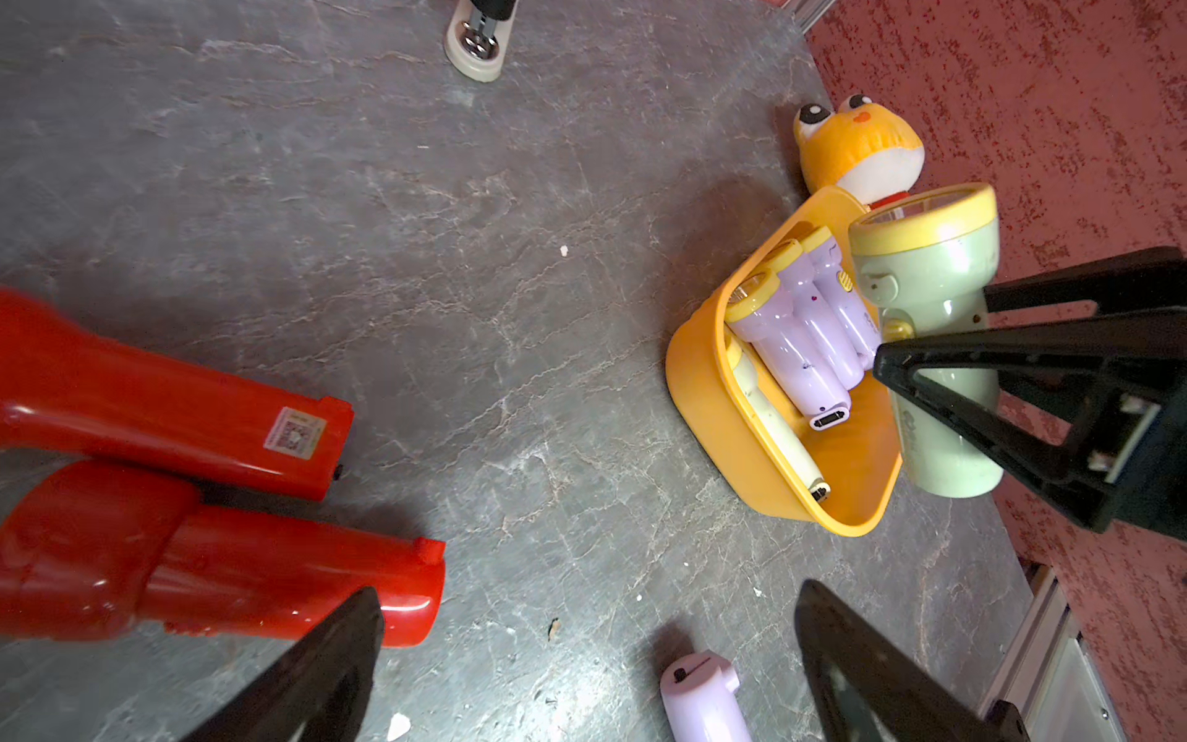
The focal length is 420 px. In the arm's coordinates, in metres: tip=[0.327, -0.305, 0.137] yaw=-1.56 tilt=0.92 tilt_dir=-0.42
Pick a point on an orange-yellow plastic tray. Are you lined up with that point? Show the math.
Orange-yellow plastic tray: pixel (855, 449)
Where the gripper would land if lowered vertically: (465, 564)
Offset right in the image ≈ 0.260 m
Offset up in the image ≈ 0.063 m
Image right, in the arm's axes = (cos(yaw), sin(yaw)) = (cos(-1.56), sin(-1.56)) = (0.011, -1.000)
Image up, in the arm's axes = (-sin(yaw), cos(yaw)) = (1.000, 0.011)
Move = offset right × image right + offset up × image up = 0.260 × (0.011, -1.000) + 0.063 × (1.000, 0.011) = (0.066, -0.259) m
New position = tip + move = (0.327, -0.305) + (0.066, -0.259) = (0.393, -0.564) m
Length of the move = √(0.066² + (-0.259)²) = 0.267 m
Lined up (within 0.02 m)? 0.267 ≥ 0.02, so no
